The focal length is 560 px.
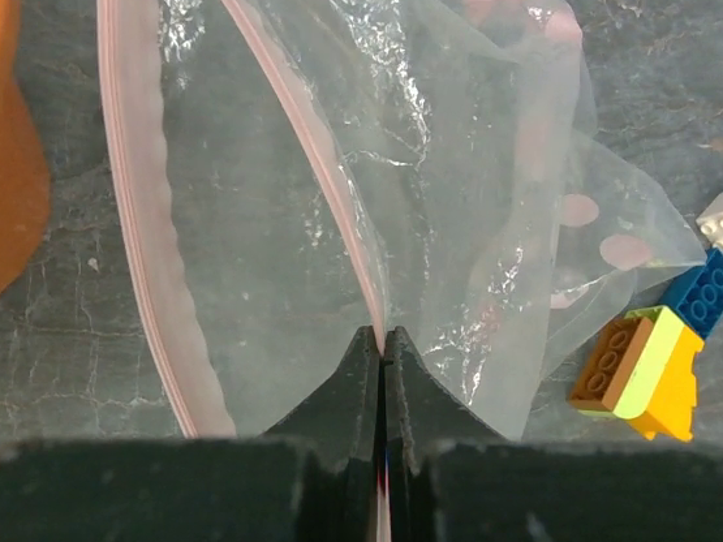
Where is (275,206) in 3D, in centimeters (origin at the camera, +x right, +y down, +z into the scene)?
(-4.4, -3.4, 29.7)

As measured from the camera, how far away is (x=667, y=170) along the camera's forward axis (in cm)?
40.2

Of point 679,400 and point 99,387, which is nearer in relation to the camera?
point 99,387

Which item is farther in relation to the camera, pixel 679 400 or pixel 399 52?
pixel 679 400

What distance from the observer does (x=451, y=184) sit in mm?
282

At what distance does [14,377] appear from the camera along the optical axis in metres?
0.256

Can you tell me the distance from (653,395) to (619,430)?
39 mm

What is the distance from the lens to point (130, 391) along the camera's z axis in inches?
10.58

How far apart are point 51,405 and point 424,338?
0.171 m

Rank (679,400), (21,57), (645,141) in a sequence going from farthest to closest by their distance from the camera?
(645,141), (679,400), (21,57)

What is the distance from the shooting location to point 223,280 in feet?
0.933

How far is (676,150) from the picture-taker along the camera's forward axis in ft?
1.341

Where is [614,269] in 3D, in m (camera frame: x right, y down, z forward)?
(0.156, -0.001, 0.338)

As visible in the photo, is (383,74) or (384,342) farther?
(383,74)

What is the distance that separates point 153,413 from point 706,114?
17.52 inches

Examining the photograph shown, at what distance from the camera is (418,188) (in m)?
0.277

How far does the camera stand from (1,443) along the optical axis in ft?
0.819

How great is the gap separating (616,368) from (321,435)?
0.966ft

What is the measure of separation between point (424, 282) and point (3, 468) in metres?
0.238

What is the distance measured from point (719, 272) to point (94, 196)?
1.273 feet

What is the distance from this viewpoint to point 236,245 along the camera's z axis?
28.9 cm

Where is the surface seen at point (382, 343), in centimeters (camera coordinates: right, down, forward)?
(0.5, 1.7, 13.0)

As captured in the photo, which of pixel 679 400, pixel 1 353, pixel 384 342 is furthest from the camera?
pixel 679 400
